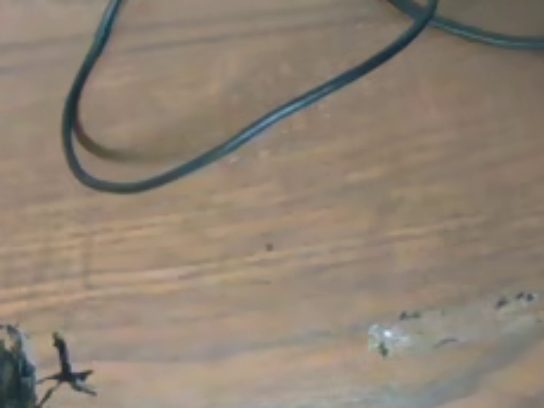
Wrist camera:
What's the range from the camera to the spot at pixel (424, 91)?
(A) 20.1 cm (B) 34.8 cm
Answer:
B
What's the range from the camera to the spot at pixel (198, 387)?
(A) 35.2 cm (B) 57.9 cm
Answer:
A
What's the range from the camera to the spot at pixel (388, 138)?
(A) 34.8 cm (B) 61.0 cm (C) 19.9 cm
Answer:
A
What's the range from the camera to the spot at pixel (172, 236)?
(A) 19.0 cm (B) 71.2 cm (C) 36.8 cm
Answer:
C
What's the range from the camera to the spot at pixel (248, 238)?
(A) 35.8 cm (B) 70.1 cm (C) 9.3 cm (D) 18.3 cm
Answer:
A
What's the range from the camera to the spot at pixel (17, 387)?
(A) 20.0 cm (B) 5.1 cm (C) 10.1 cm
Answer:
C
